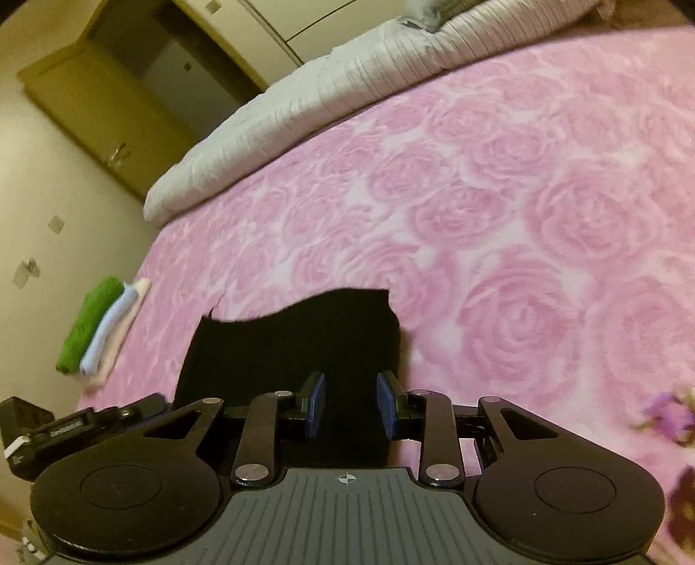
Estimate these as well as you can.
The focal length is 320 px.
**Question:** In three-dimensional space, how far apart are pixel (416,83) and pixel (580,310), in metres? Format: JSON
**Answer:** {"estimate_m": 0.562}

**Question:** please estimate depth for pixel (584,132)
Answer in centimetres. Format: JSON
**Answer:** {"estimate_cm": 24.3}

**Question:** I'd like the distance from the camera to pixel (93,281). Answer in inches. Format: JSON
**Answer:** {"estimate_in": 56.6}

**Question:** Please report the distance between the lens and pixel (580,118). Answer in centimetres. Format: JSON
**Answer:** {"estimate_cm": 25.5}

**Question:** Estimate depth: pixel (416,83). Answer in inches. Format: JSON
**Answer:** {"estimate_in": 20.6}

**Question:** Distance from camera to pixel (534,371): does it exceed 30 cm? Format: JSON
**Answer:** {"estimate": false}

